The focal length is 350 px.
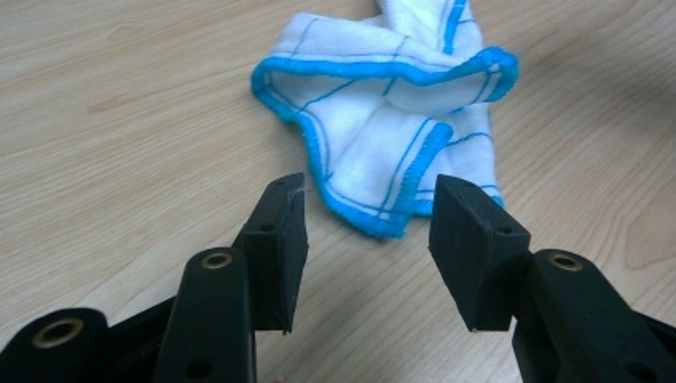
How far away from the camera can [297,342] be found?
12.8 cm

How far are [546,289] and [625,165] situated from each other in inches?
7.23

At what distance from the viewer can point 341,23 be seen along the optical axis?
158 millimetres

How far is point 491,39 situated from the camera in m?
0.248

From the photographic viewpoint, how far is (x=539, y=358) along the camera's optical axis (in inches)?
2.45

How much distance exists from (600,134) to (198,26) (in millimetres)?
260

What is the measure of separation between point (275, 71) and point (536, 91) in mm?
166

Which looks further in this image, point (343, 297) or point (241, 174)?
point (241, 174)

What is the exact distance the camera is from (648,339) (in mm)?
51

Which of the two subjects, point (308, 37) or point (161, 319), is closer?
point (161, 319)

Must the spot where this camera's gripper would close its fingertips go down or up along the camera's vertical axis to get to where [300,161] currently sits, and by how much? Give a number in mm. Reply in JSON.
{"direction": "up", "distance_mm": 22}

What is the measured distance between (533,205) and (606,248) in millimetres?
37

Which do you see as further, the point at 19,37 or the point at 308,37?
the point at 19,37

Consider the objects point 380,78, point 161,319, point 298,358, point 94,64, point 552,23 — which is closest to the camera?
point 161,319

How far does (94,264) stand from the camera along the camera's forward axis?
13.7 cm

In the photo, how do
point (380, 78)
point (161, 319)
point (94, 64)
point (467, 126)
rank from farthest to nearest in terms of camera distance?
point (94, 64)
point (467, 126)
point (380, 78)
point (161, 319)

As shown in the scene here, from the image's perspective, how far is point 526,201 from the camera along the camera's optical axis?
0.172m

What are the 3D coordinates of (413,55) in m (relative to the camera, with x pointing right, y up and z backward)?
(0.032, 0.058, -0.147)

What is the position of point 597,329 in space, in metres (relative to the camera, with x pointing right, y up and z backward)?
(0.039, -0.021, -0.052)

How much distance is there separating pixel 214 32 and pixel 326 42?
0.107m

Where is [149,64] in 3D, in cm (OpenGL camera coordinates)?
(-11.1, 7.5, -20.3)

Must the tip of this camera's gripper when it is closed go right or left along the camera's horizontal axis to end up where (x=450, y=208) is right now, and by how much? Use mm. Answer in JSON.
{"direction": "right", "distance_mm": 18}

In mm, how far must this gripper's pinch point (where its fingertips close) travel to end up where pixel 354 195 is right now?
43

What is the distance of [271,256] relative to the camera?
0.069 metres

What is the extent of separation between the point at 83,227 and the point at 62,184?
27 millimetres

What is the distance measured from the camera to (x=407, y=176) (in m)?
0.147

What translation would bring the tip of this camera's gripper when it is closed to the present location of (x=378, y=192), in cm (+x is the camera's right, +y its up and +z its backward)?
(0.8, 0.7, -3.9)
